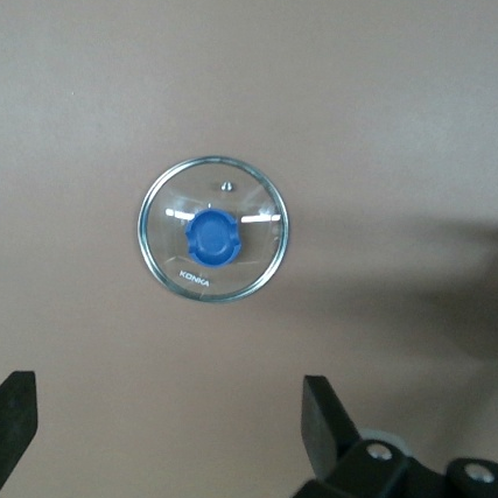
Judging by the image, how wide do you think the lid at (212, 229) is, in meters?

0.173 m

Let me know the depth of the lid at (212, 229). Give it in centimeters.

46.9 cm

